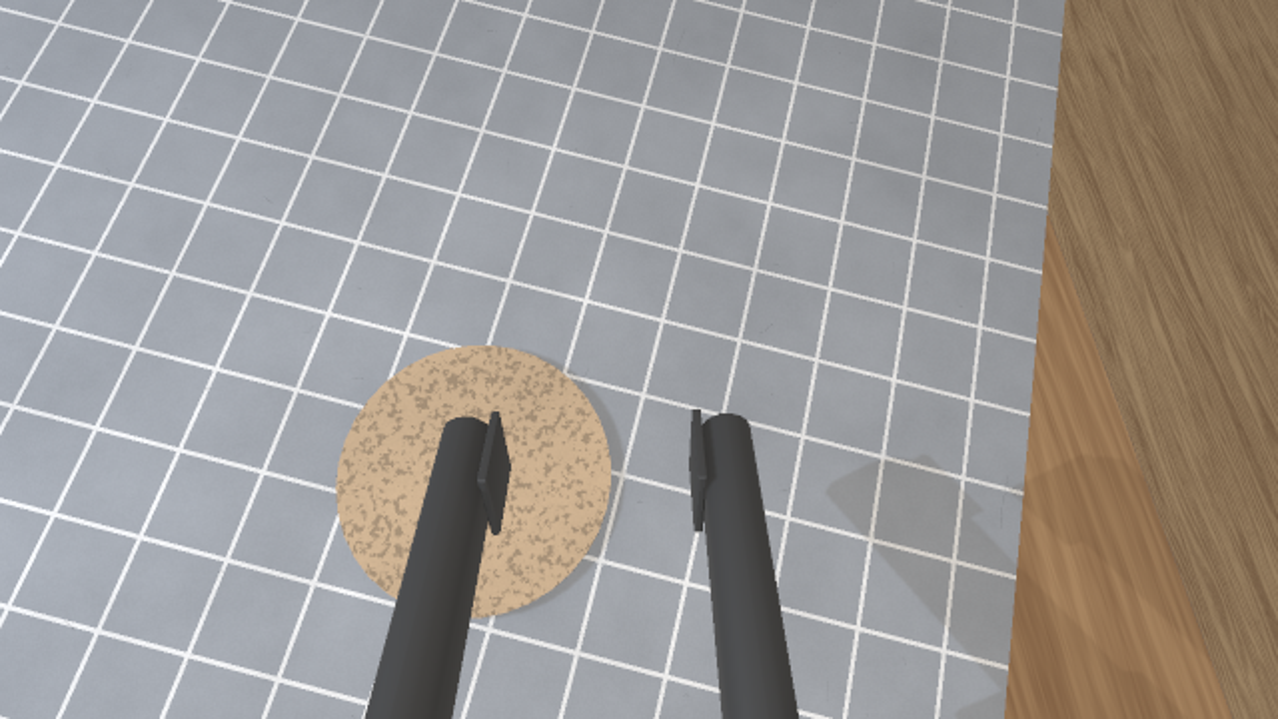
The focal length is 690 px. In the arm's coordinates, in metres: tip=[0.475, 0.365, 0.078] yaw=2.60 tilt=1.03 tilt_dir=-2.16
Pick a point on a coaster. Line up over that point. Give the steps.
Coaster: at (542, 476)
Going straight down, the gripper lands at: (598, 480)
Gap right in the picture: about -0.019 m
Gap up in the picture: about 0.002 m
Picture right, in the arm's axes = (cos(yaw), sin(yaw)) = (cos(2.60), sin(2.60)) = (-0.857, 0.516)
Picture up, in the arm's axes = (-sin(yaw), cos(yaw)) = (-0.516, -0.857)
Move = gap right * picture right + gap up * picture up = -0.019 * (-0.857, 0.516) + 0.002 * (-0.516, -0.857) = (0.015, -0.012) m
Goal = tip + move = (0.475, 0.365) + (0.015, -0.012) = (0.490, 0.353) m
Distance to move = sqrt(0.015^2 + (-0.012)^2) = 0.019 m
Lined up to begin with (within 0.02 m)? 0.019 < 0.02, so yes
